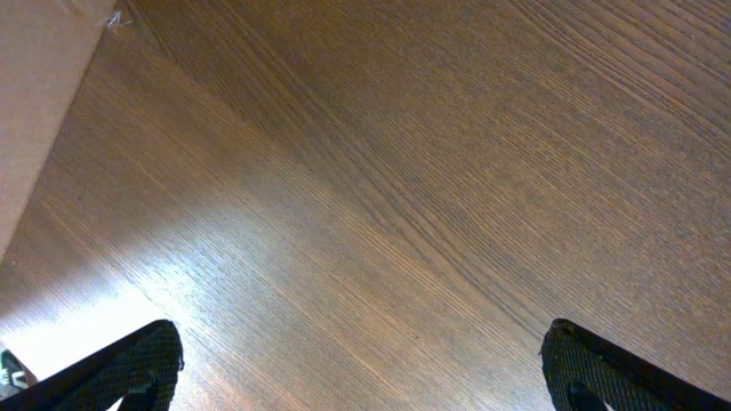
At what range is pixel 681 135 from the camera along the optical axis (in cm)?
22.7

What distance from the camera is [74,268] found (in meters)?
0.366

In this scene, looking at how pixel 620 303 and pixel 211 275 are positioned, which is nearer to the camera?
pixel 620 303

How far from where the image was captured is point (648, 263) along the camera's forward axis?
9.47 inches

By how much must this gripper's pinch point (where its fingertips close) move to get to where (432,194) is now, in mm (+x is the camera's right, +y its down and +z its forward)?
(48, -42, 174)

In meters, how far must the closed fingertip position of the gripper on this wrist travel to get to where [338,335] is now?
0.220

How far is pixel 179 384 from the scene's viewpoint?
0.352 meters

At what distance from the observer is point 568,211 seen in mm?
248

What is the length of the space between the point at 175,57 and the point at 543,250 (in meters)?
0.326

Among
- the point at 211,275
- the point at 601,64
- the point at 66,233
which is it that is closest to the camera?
the point at 601,64

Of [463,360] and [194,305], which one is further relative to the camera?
[194,305]

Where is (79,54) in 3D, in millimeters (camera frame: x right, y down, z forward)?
(-257, -136, 327)

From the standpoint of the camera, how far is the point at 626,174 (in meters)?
0.237

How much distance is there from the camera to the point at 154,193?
12.98 inches

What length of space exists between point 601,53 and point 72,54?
0.423m

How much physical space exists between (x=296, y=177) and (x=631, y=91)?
0.773 feet

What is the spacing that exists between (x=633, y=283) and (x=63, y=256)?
49.8 centimetres

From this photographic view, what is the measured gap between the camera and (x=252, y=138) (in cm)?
29.9

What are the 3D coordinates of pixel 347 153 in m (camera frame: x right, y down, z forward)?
(-0.015, -0.040, 0.281)

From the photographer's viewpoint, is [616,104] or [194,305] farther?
[194,305]

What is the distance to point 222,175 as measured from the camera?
0.310 meters

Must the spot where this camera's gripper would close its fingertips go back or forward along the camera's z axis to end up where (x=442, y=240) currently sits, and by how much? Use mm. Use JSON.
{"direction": "forward", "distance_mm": 176}

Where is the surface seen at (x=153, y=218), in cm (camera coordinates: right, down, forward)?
(-19.4, 1.1, 33.4)

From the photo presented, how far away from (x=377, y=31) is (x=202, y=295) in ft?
0.870

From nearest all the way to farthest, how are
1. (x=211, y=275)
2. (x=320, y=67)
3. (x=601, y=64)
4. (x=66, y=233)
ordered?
(x=601, y=64), (x=320, y=67), (x=211, y=275), (x=66, y=233)

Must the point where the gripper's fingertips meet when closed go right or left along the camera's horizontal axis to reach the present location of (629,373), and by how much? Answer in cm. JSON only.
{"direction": "right", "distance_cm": 4.8}

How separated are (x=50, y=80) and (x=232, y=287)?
24.9 centimetres
